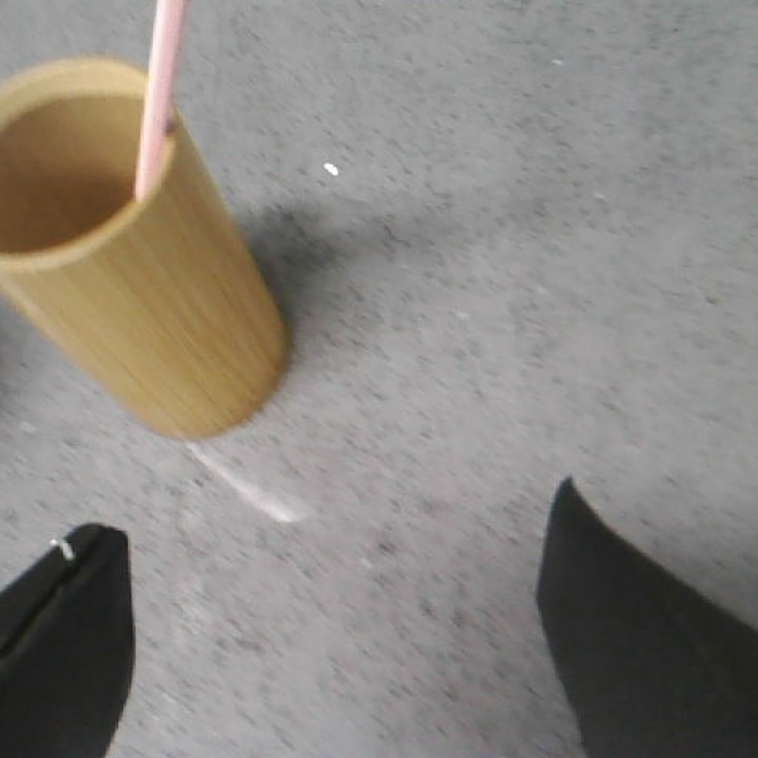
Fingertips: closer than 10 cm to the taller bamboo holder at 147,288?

Nope

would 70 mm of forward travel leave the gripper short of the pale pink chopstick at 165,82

Yep

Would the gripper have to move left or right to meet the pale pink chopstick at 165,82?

Left

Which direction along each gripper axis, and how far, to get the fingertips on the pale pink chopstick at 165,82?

Left by 4.6 cm, up by 6.7 cm, forward by 13.3 cm

